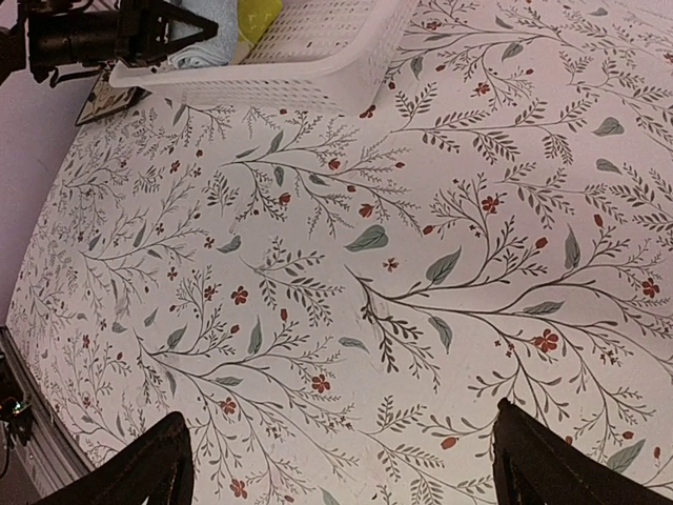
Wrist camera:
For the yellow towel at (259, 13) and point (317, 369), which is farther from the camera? The yellow towel at (259, 13).
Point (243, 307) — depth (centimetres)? 29.5 centimetres.
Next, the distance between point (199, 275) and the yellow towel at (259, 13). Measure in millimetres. 325 millimetres.
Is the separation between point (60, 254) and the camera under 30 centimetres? No.
